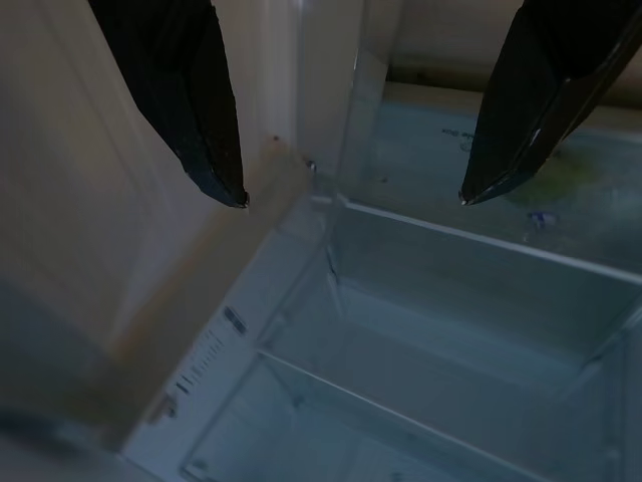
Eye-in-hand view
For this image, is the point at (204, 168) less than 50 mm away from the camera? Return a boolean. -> False
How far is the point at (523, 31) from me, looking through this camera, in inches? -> The point at (523, 31) sits about 3 in away.
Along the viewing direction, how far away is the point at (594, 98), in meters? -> Estimated at 0.07 m.
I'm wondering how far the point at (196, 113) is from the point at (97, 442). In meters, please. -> Best guess: 0.34 m.
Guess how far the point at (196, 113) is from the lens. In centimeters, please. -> Maybe 7 cm.
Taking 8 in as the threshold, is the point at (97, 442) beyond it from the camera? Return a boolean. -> True
